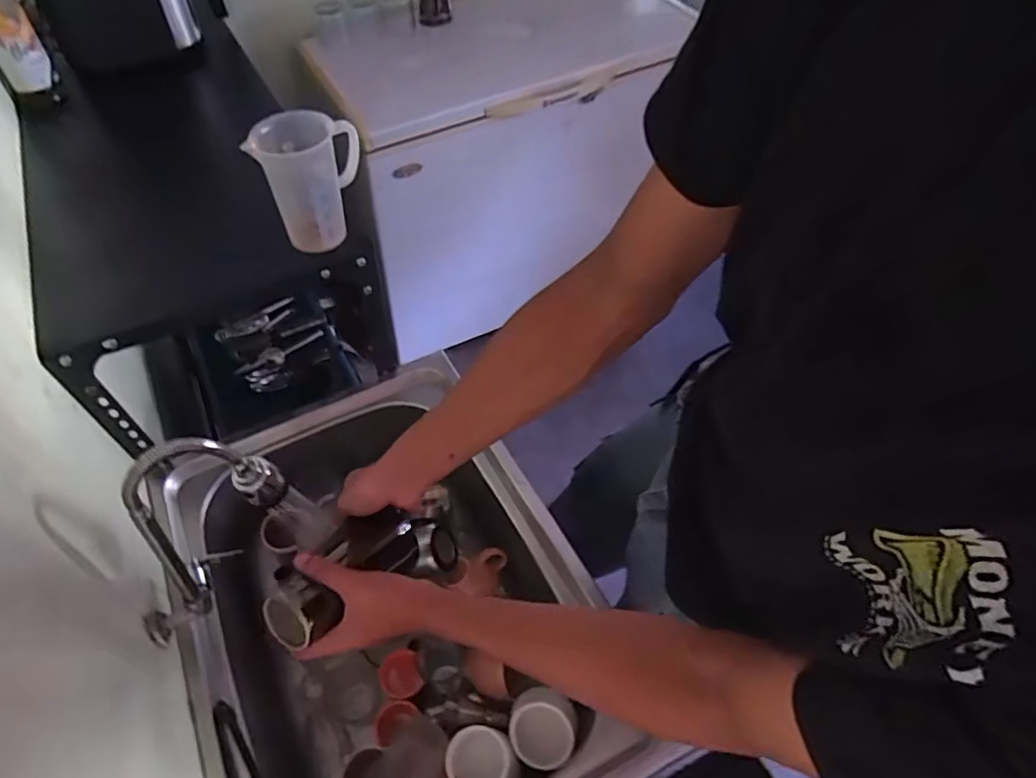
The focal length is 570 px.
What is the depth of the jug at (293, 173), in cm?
67.6
